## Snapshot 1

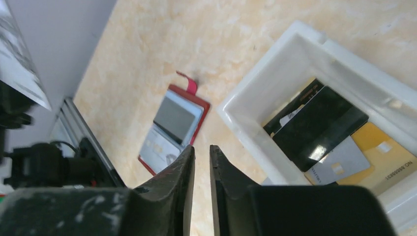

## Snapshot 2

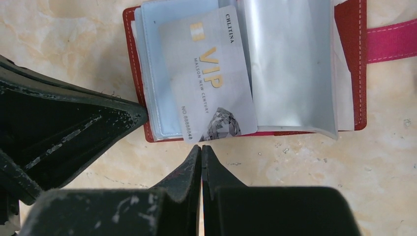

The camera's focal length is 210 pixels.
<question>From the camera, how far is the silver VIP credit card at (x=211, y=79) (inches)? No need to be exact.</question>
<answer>6</answer>
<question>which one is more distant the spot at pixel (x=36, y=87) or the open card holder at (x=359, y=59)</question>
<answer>open card holder at (x=359, y=59)</answer>
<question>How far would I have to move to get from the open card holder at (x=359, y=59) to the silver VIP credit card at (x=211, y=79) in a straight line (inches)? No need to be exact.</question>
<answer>4</answer>
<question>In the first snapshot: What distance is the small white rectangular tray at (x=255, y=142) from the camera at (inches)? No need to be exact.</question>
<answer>8</answer>
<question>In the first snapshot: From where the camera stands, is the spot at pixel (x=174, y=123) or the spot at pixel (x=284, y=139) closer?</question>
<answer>spot at pixel (x=284, y=139)</answer>
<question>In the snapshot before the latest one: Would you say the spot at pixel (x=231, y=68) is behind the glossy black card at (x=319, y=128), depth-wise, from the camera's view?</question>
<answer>yep</answer>
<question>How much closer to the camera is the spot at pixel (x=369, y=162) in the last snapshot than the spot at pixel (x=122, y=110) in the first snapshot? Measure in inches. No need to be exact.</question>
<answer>13</answer>
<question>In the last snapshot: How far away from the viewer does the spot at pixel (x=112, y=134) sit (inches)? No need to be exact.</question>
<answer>6</answer>
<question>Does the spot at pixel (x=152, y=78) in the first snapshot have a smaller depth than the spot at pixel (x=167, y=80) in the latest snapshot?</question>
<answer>nope</answer>
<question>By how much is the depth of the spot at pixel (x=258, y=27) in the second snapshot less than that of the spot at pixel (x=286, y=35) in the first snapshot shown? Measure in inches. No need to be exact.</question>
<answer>3</answer>
